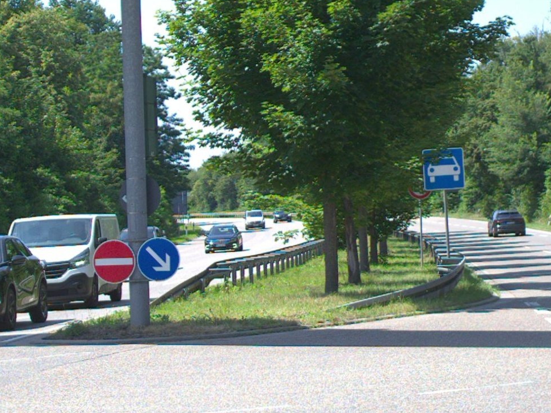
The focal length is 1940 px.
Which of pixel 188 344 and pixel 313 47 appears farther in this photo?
pixel 313 47

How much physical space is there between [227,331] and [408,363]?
564 centimetres

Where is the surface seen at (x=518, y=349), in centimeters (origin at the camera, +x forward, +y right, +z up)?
(2265, 283, -165)

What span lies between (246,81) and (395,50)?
8.46 feet

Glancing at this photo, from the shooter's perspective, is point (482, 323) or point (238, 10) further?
point (238, 10)

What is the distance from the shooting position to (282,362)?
2096 centimetres

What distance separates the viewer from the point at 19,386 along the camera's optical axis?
18.5 m

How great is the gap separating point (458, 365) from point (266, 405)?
181 inches

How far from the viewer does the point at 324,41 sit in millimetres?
32478

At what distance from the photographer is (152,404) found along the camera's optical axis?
16346 millimetres

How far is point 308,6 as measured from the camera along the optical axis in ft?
104

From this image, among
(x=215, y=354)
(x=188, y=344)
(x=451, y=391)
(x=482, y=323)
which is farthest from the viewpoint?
(x=482, y=323)

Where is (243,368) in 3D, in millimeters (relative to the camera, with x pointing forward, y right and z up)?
(20443, -334, -1694)

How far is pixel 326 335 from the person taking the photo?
84.1ft

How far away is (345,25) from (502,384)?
1560 centimetres

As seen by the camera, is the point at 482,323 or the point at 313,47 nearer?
the point at 482,323

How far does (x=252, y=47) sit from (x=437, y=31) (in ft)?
14.4

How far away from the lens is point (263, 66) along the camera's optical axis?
33294 millimetres

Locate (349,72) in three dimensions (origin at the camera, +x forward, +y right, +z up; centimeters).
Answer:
(3147, 120, 214)

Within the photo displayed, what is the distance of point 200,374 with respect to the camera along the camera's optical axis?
64.3 feet

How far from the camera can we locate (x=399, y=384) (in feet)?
59.4

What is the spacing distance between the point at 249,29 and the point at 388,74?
2.50 metres

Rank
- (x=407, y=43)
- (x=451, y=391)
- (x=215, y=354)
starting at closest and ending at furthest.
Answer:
(x=451, y=391) → (x=215, y=354) → (x=407, y=43)
